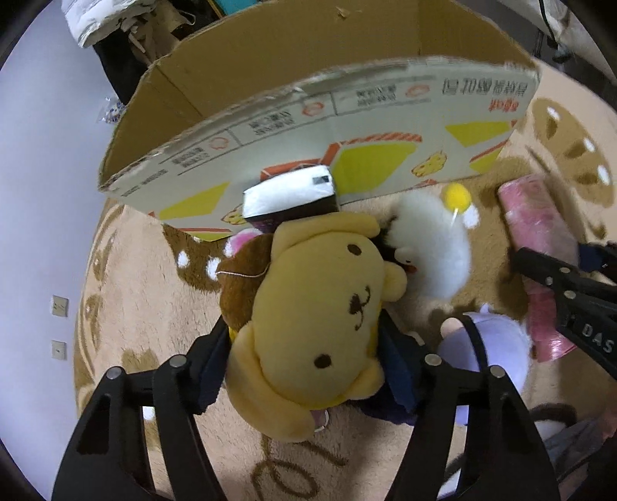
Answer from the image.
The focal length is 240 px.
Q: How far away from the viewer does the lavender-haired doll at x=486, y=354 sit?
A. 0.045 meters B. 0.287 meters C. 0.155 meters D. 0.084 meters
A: D
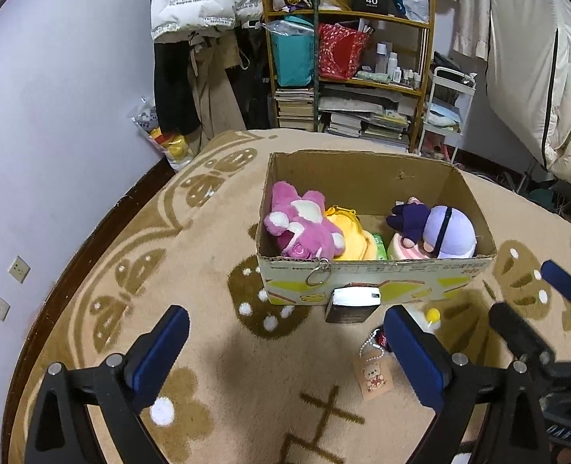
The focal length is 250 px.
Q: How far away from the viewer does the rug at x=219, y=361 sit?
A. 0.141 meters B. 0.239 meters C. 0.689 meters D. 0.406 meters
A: B
